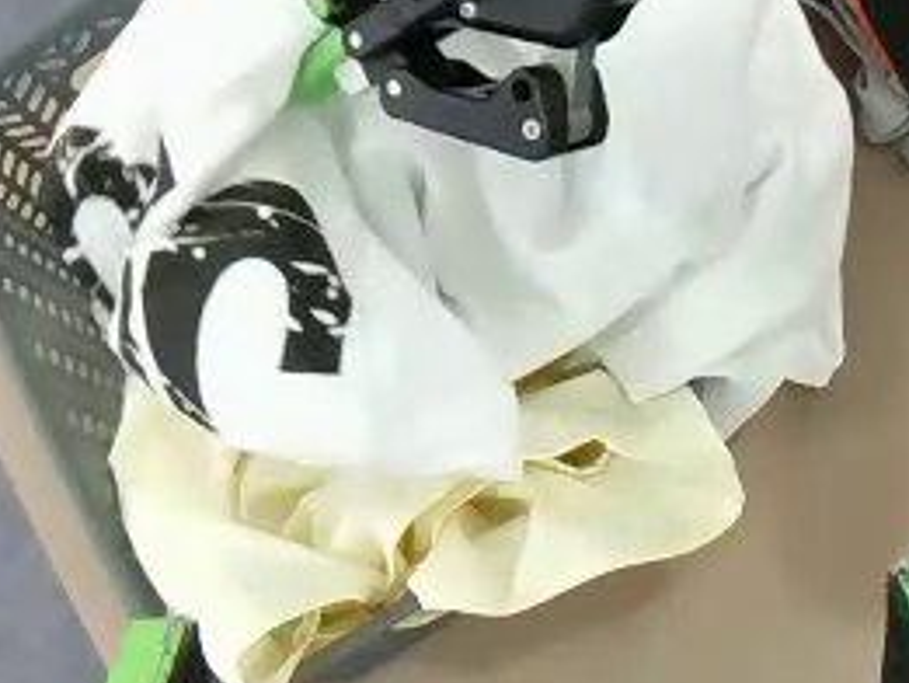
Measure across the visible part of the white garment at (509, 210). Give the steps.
Actual size ≈ 27.8 cm
Edges: (72, 219), (845, 204)
Apparent size = sqrt((845 - 72)^2 + (219 - 204)^2) = 773 px
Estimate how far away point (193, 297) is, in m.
0.350
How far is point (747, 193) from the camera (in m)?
0.430
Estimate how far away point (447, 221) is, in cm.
40.4
